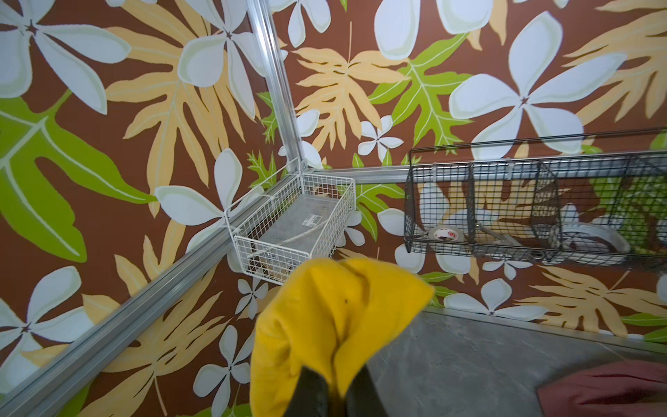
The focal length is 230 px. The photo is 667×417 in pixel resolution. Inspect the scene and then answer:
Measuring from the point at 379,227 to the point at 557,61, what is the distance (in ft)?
1.46

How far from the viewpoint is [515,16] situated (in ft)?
1.17

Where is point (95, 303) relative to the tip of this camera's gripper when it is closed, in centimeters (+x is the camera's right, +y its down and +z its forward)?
(-26.4, 5.0, 16.5)

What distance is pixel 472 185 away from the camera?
0.42 meters

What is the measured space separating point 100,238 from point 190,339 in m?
0.20

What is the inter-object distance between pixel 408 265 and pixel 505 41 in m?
0.50

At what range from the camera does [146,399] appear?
30.8 centimetres

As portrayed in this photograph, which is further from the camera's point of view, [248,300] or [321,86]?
[321,86]

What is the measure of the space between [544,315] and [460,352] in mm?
234

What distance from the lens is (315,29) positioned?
0.47m

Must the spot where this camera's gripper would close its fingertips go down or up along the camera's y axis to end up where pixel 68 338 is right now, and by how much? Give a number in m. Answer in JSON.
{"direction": "down", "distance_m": 0.077}

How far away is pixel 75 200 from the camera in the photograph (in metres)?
0.24

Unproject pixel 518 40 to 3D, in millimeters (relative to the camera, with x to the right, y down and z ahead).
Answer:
(294, -245, 367)

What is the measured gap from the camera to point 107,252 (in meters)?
0.27

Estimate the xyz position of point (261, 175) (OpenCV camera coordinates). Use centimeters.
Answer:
(-15.5, -6.3, 51.0)

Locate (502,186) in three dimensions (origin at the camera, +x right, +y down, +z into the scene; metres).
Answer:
(0.350, -0.037, 0.479)

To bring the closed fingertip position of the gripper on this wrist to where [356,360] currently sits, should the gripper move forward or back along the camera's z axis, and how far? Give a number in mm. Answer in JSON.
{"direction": "back", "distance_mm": 23}

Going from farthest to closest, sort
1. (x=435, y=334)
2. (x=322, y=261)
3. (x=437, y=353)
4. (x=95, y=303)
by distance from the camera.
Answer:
(x=435, y=334)
(x=437, y=353)
(x=95, y=303)
(x=322, y=261)

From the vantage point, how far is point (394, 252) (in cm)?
66.2

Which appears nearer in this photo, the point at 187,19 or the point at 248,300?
the point at 187,19

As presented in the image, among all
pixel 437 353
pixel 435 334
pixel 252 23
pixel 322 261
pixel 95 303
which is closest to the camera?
pixel 322 261

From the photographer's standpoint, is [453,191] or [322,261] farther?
[453,191]

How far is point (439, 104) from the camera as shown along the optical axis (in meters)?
0.45

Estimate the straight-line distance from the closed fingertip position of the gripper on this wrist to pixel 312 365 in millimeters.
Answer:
26

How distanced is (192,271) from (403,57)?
493 millimetres

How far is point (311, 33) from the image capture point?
1.551 feet

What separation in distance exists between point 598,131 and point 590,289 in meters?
0.34
